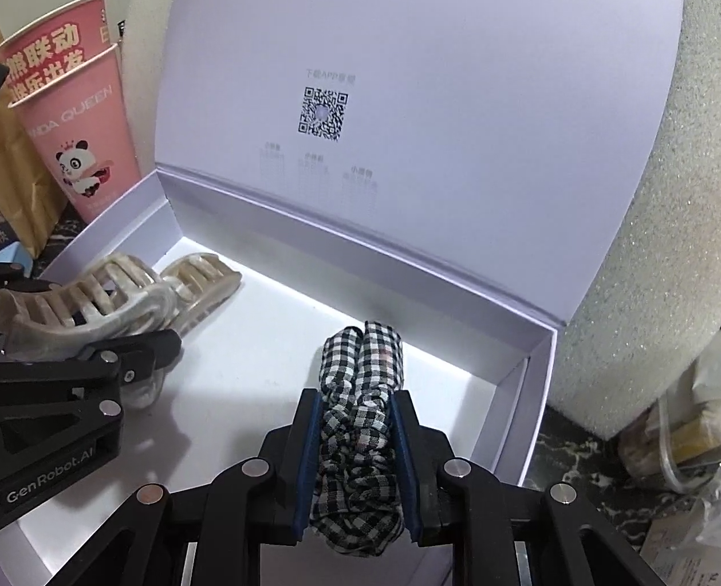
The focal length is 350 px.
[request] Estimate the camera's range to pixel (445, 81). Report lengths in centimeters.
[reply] It's about 9.6 cm away.
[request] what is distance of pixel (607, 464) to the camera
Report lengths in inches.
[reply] Roughly 5.3 in.
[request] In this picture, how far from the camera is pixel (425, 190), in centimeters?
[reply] Its depth is about 11.7 cm.
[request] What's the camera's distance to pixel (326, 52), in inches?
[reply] 4.2 in.
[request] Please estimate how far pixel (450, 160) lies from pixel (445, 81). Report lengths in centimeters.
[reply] It's about 2.7 cm.
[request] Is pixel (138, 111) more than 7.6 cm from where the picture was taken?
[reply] Yes
